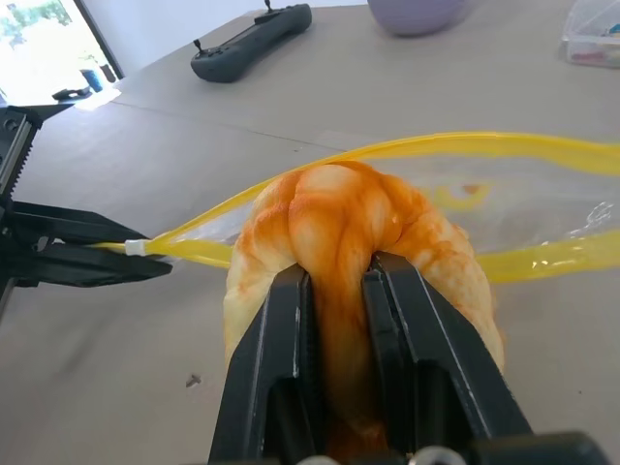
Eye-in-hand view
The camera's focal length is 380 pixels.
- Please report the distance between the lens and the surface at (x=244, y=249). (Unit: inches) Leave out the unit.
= 4.0
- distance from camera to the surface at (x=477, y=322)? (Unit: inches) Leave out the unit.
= 3.6
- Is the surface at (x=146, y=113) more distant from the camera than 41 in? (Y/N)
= N
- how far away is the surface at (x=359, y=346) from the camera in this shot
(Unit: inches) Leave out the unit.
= 2.9
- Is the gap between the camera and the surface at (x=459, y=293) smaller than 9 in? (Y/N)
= Y
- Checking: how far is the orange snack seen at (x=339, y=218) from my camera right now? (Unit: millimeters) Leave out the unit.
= 86
